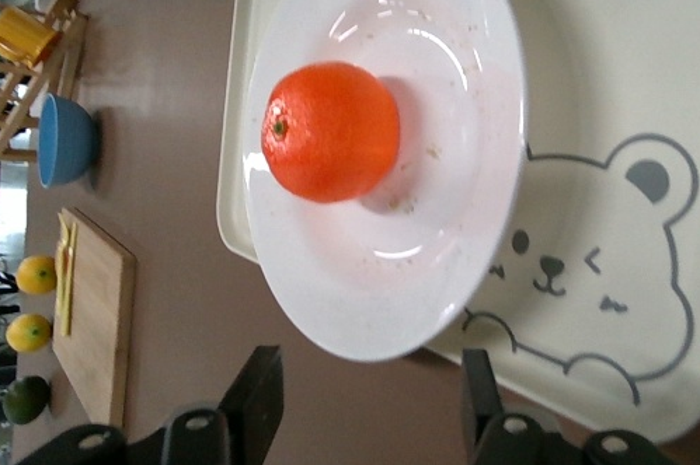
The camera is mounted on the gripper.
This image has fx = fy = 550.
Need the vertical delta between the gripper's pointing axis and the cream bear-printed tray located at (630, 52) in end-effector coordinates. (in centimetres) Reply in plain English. The cream bear-printed tray is 10.3 cm up.
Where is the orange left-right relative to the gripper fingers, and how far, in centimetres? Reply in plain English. Probably 2.6 cm left.
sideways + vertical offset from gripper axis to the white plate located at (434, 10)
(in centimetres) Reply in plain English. 2.4 cm right and 13.0 cm up should do it.
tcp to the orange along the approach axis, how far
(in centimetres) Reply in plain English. About 10.4 cm.
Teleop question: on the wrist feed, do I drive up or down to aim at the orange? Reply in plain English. Up, toward the orange.
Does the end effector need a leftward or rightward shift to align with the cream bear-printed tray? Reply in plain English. For the cream bear-printed tray, it's right.
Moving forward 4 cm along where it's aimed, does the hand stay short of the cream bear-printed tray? Yes
